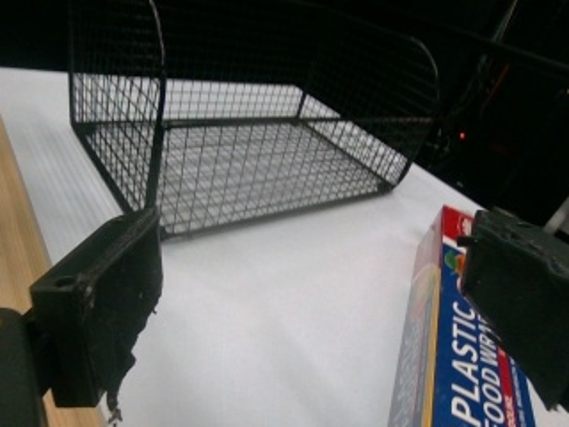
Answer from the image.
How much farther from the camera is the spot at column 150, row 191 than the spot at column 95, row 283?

20cm.

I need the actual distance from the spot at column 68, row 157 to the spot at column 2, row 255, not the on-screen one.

12cm.

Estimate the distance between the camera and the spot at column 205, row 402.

21cm.

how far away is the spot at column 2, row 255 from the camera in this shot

26cm.

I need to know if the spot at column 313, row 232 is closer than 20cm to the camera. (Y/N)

N.

